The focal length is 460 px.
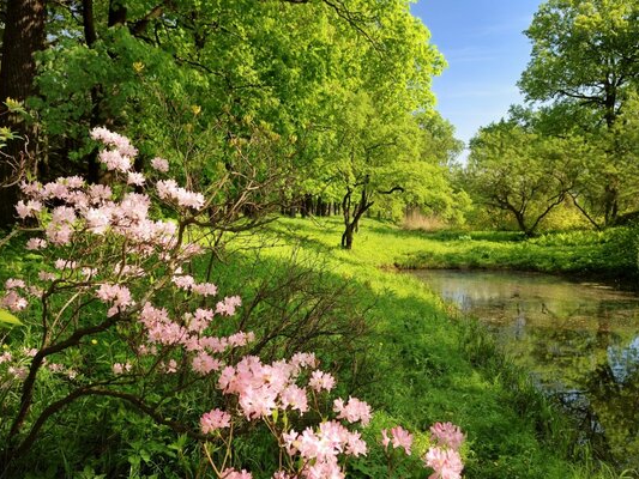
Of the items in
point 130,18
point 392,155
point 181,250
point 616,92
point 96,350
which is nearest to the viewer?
point 181,250

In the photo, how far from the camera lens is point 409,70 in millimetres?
12866

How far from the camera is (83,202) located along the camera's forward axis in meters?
2.83

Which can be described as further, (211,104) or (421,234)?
(421,234)

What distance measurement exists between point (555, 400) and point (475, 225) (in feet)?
96.1

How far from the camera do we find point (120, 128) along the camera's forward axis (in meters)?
9.62

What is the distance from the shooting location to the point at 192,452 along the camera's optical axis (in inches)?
133

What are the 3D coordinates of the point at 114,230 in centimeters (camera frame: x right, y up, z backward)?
(-120, 5, -275)

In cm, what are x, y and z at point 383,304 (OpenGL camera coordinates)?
(139, -143, -1010)

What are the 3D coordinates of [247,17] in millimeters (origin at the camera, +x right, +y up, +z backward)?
(-1534, 4756, -9976)

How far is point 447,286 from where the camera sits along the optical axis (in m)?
16.9

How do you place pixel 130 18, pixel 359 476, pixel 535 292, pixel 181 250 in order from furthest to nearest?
pixel 535 292
pixel 130 18
pixel 359 476
pixel 181 250

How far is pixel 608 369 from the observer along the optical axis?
843 centimetres

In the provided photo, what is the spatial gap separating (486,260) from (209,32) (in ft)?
54.7

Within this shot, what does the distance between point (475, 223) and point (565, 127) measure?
902 cm

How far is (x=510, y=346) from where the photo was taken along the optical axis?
971cm

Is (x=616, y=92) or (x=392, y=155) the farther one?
(x=616, y=92)

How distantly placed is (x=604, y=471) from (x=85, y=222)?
583cm

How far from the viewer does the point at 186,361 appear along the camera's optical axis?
11.0 feet

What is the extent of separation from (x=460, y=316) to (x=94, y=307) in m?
8.49

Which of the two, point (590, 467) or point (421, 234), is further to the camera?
point (421, 234)

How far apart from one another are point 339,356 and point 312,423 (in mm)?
1868

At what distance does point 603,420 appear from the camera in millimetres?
6500
